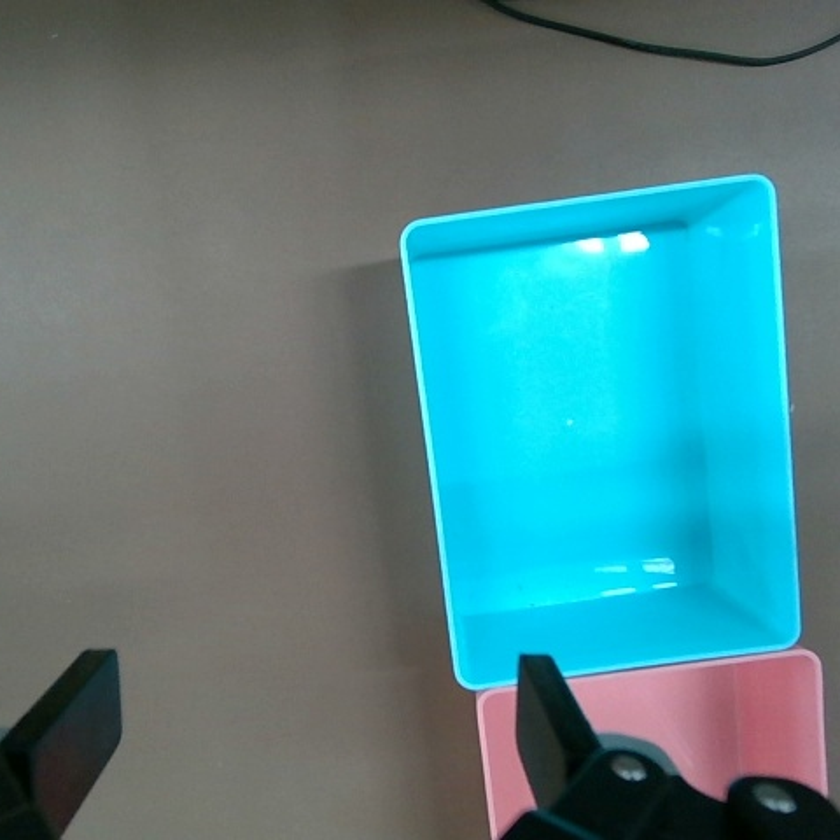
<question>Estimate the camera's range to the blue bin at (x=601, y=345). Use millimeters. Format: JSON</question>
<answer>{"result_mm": 537}</answer>
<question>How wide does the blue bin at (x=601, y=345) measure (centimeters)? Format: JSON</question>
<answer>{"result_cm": 25}</answer>
